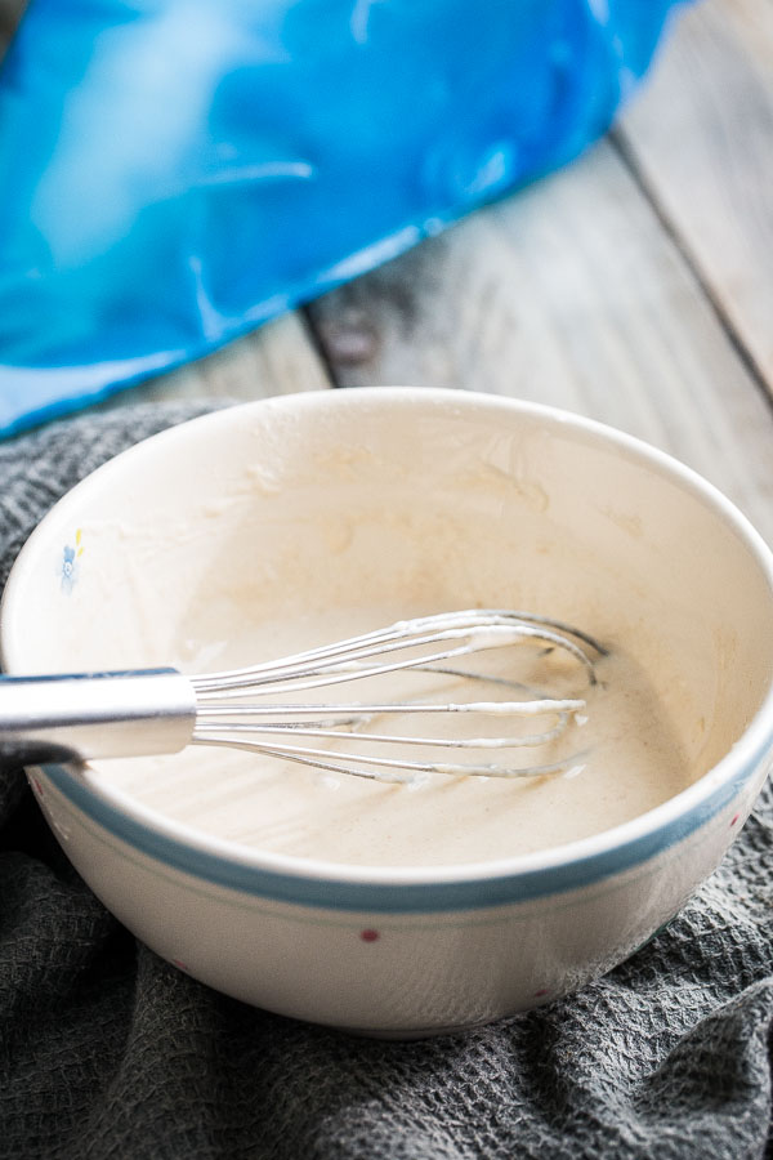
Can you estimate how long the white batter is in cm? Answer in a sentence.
It's 13.0 cm long.
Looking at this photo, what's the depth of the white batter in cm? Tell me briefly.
Depth: 46.9 cm.
